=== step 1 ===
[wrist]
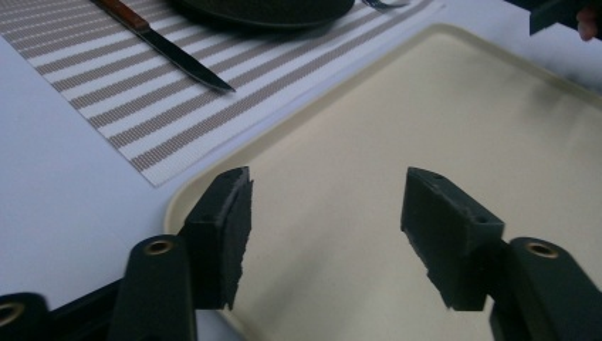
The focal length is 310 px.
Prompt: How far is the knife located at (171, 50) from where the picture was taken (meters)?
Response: 0.244

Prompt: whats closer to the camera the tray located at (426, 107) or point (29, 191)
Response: point (29, 191)

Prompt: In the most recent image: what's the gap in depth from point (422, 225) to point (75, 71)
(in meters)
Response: 0.128

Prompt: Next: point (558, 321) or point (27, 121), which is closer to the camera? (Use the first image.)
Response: point (558, 321)

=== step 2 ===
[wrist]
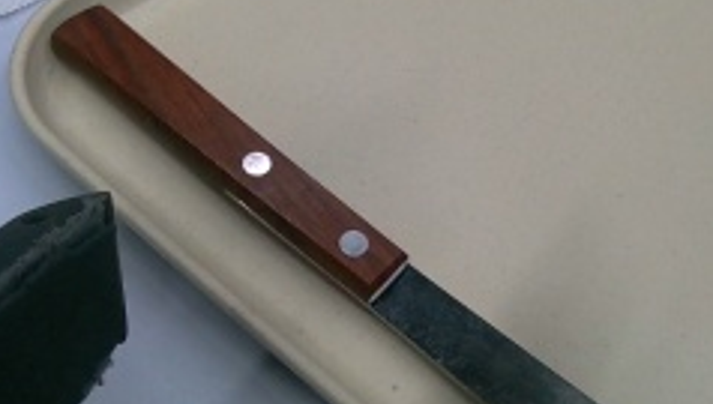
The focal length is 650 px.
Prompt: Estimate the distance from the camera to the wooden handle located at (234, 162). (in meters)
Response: 0.139

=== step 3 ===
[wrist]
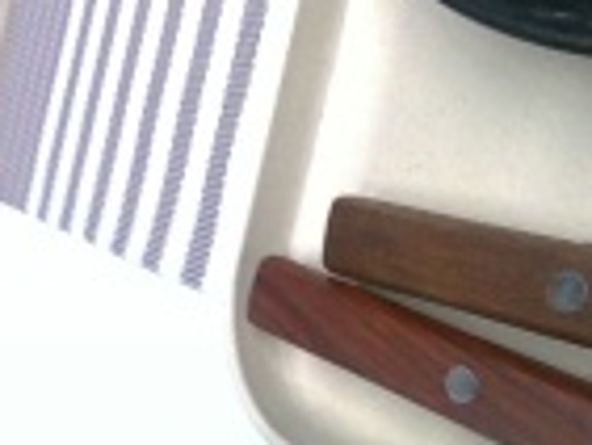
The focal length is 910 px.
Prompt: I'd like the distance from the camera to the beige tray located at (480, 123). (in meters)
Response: 0.177

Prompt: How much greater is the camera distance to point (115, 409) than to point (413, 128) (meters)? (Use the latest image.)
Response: 0.082

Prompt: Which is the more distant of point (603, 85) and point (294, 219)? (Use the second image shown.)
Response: point (603, 85)

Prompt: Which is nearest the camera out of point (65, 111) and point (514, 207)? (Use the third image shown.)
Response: point (514, 207)

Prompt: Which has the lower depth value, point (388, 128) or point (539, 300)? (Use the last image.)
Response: point (539, 300)

